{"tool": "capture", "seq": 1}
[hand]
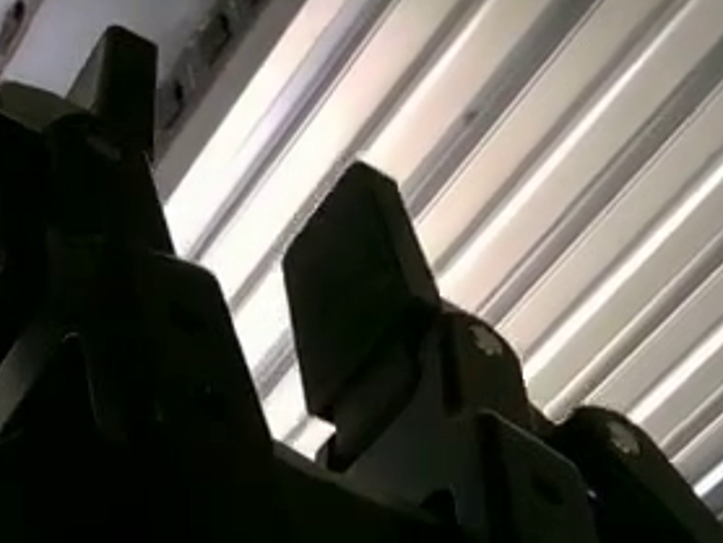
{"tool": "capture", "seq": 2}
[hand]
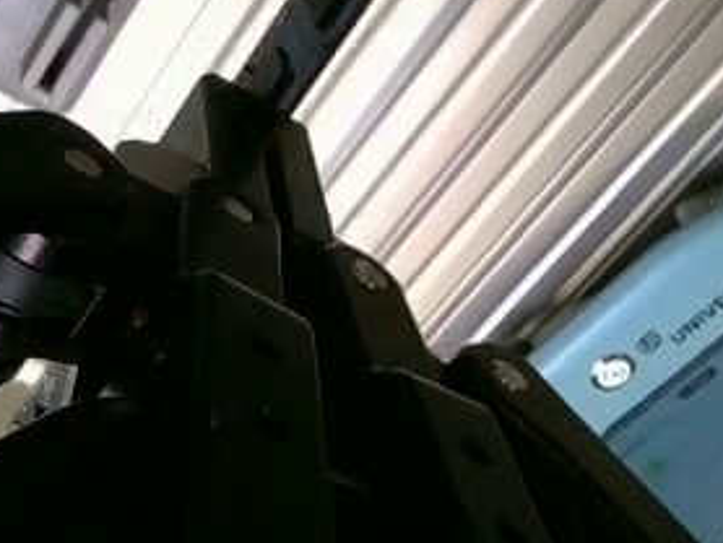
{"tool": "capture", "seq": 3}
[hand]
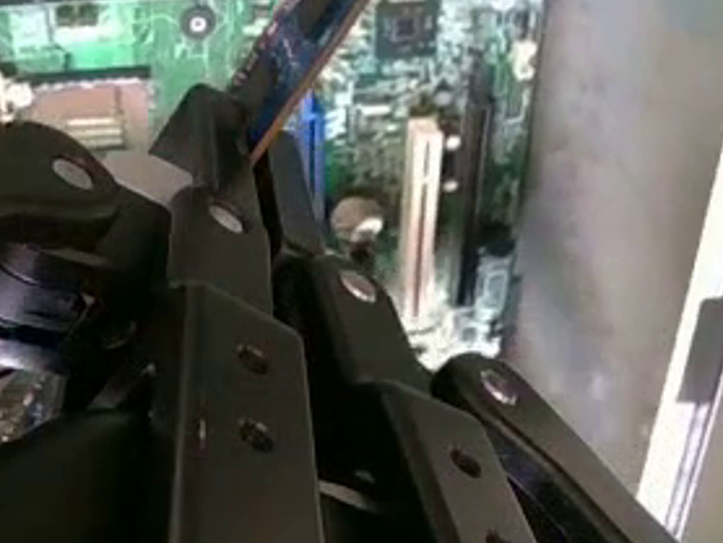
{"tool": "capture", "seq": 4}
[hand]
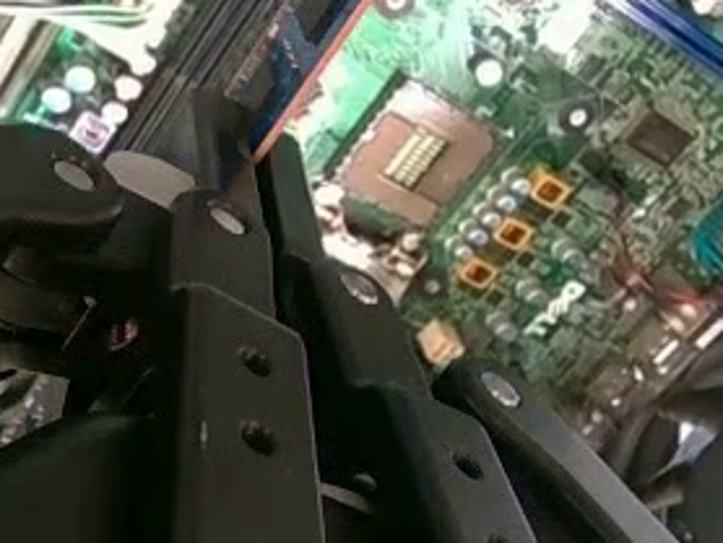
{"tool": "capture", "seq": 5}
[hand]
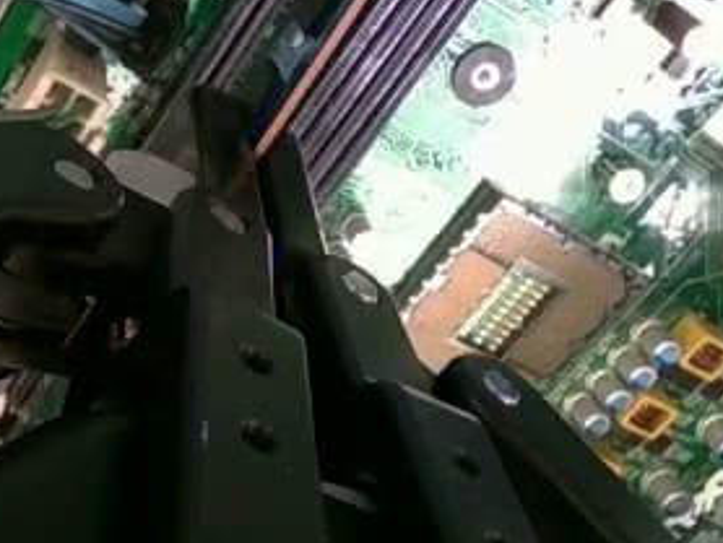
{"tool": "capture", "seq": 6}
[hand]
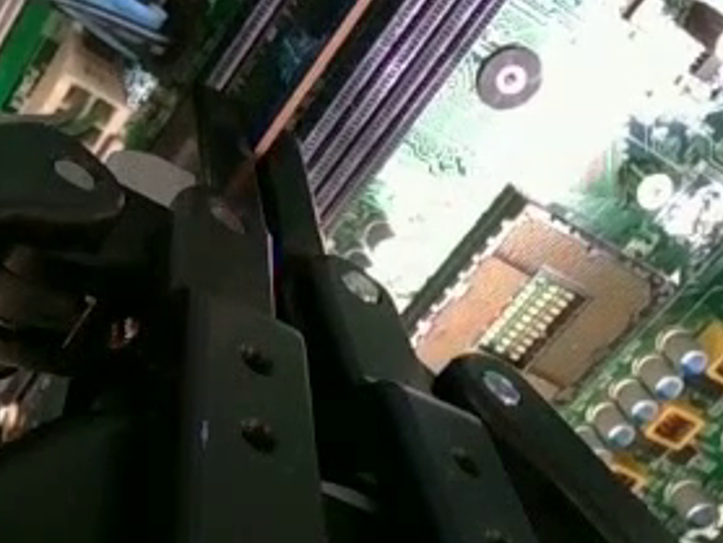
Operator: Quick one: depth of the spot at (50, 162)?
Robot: 10.5 cm.
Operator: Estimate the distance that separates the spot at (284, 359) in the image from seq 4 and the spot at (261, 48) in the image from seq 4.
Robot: 8.3 cm.
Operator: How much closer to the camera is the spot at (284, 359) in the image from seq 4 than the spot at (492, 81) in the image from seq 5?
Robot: 10.0 cm.
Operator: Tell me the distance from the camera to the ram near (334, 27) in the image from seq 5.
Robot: 16.8 cm.
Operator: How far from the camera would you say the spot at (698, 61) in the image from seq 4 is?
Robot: 33.5 cm.
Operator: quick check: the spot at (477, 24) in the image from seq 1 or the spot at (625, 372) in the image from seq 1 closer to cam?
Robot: The spot at (477, 24) in the image from seq 1.
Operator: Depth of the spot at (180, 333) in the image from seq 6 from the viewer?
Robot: 9.4 cm.
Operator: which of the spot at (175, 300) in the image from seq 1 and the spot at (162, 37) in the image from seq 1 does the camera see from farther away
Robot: The spot at (162, 37) in the image from seq 1.
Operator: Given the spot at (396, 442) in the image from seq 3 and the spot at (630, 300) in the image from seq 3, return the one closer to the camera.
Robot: The spot at (396, 442) in the image from seq 3.
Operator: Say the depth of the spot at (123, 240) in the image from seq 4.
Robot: 11.1 cm.
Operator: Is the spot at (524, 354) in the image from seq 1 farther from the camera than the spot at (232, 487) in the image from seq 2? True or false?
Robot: True.
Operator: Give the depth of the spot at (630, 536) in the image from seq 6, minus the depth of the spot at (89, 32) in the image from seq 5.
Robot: -4.7 cm.
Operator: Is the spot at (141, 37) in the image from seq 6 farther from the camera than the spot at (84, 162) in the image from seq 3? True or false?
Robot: True.
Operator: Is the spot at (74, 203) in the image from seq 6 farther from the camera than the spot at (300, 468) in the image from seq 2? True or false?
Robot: True.
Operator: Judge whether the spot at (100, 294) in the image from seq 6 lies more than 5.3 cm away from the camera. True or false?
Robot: True.
